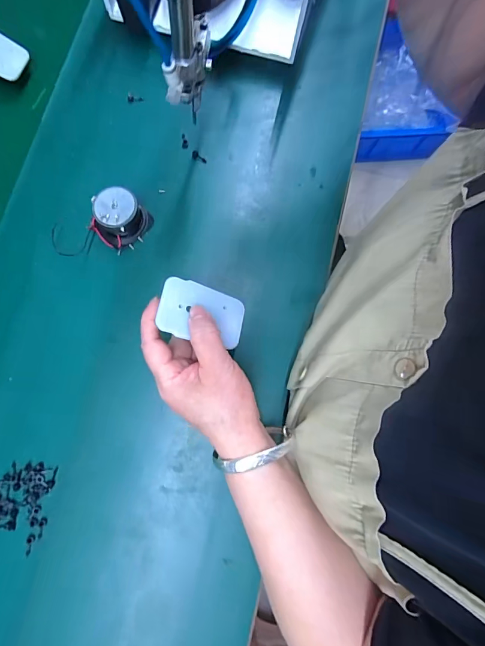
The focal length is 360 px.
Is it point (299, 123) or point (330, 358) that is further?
point (299, 123)

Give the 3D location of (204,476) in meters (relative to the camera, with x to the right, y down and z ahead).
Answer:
(-0.039, 0.141, 0.329)

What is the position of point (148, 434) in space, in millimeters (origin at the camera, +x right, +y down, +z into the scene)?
(-93, 106, 333)

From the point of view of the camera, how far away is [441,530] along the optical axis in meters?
0.191

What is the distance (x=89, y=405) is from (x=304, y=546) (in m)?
0.218

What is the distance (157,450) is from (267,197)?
11.10 inches

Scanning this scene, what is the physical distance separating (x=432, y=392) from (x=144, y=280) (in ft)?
0.867

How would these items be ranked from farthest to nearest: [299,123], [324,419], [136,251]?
[299,123] > [136,251] > [324,419]

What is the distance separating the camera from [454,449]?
0.654 feet

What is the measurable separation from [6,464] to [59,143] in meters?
0.339

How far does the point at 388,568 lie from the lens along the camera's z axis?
0.211 m

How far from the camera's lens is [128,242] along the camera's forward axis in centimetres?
35.7

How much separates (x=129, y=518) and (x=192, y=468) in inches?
2.83

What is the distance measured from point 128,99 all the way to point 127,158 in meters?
0.070

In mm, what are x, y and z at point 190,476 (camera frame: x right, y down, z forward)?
(-52, 142, 328)

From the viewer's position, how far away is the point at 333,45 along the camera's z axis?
436mm

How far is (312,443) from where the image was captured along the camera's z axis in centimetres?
26.3

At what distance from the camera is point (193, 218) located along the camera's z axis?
37.4 centimetres

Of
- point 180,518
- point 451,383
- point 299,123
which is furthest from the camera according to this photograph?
point 299,123

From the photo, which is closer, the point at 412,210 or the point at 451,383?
the point at 451,383

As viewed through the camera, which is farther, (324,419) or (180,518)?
(180,518)

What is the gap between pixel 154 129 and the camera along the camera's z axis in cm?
38.6

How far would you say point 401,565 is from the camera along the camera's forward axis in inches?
8.21
